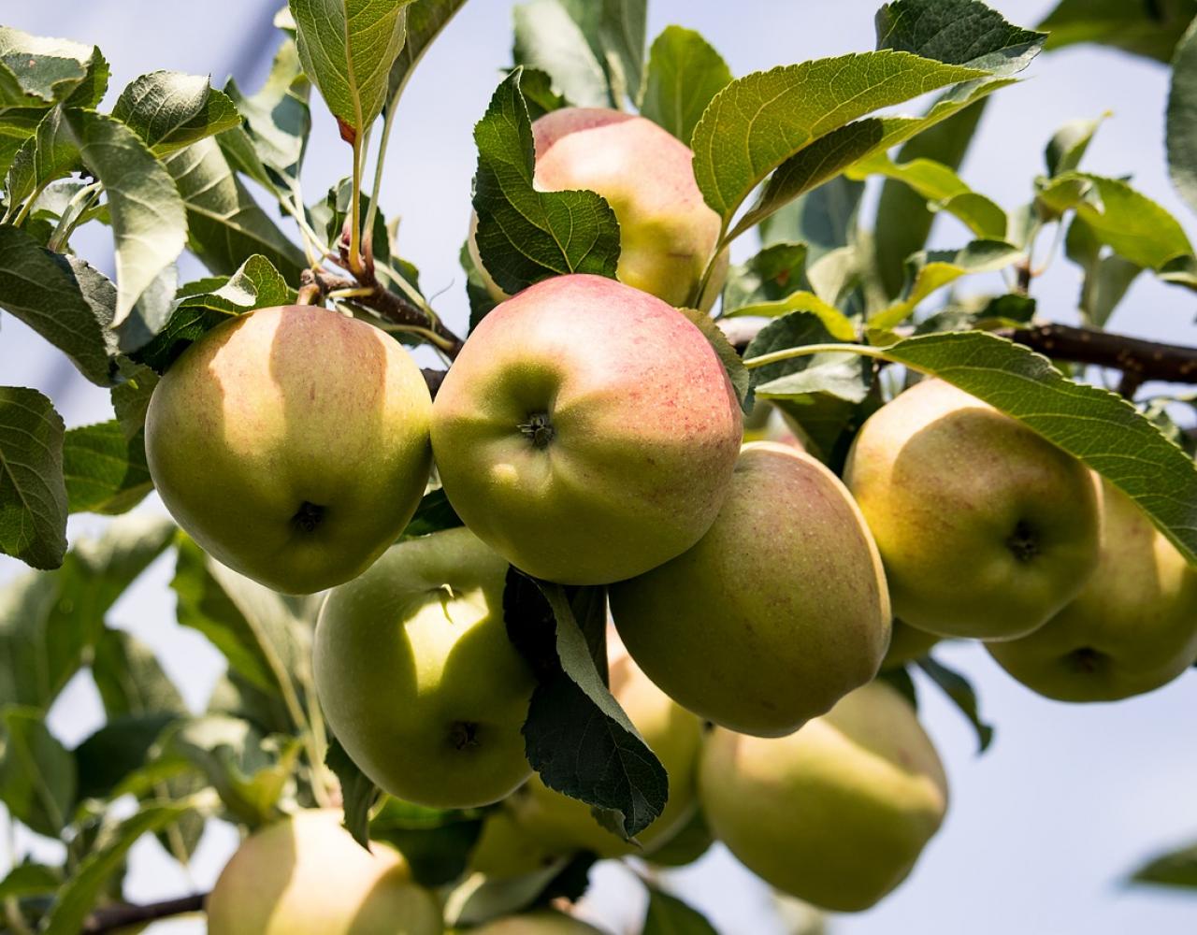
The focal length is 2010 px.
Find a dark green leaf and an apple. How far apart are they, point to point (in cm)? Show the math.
Dark green leaf: at (526, 210), depth: about 50.1 cm
Apple: at (585, 431), depth: about 46.0 cm
Offset across the image: about 5.8 cm
Depth offset = 50.1 - 46.0 = 4.1 cm
Total distance = sqrt(offset across the image^2 + depth offset^2) = sqrt(5.8^2 + 4.1^2) = 7.1 cm
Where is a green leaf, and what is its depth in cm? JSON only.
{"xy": [799, 115], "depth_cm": 50.9}
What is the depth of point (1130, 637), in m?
0.616
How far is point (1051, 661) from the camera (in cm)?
63.9
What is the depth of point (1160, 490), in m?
0.544
